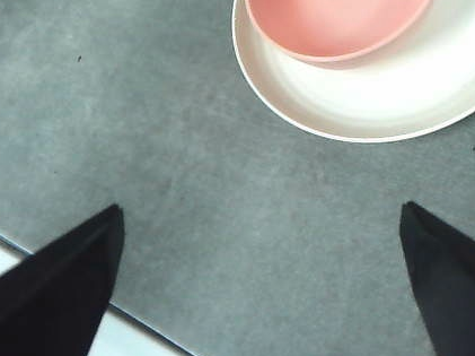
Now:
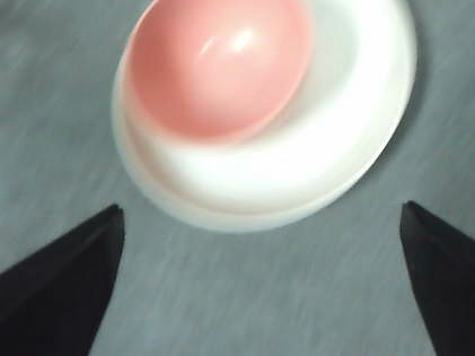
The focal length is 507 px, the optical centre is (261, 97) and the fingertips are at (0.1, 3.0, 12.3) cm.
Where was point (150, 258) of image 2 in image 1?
[259, 166]
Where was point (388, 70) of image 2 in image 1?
out of view
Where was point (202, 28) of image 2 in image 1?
out of view
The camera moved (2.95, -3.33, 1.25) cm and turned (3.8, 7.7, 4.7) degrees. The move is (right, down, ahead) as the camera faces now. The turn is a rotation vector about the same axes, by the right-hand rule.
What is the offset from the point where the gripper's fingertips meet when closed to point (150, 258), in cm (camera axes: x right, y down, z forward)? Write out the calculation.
Same point in image 1: (259, 166)
Lens distortion: small
Corrected for the turn = (259, 166) rotated by (-3.8, -7.7, -4.7) degrees = (197, 204)
Disparity in y = 204 − 258 = -54 px
Pixels from centre = 204 − 97 = 107 px
Depth = (focal length × move down − pixels from centre × move ahead) ÷ disparity = (507 × (-3.33) − 107 × 1.25) ÷ (-54) = (-1688.31 − 133.75) ÷ (-54) = -1822.06 ÷ (-54) = 33.7 cm
Right of the camera = (x − centre x) × depth ÷ focal length = (150 − 261) × 33.7 ÷ 507 = -7.4 cm
Down from the camera = (y − centre y) × depth ÷ focal length = (258 − 97) × 33.7 ÷ 507 = 10.7 cm
Offset = (right, down, depth) − fingertips = (-7.4, 10.7, 33.7) − (0.1, 3.0, 12.3) = (-7.5, 7.7, 21.4) cm
Between the fingers? no
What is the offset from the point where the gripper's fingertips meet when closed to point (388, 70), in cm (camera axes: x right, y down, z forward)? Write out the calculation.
Same point in image 1: out of view, so can't triangulate
Estimated depth ≈ 33.0 cm
Right of the camera = (x − centre x) × depth ÷ focal length = (388 − 261) × 33.0 ÷ 507 = 8.3 cm
Down from the camera = (y − centre y) × depth ÷ focal length = (70 − 97) × 33.0 ÷ 507 = -1.8 cm
Offset = (right, down, depth) − fingertips = (8.3, -1.8, 33.0) − (0.1, 3.0, 12.3) = (8.2, -4.8, 20.7) cm
Between the fingers? no
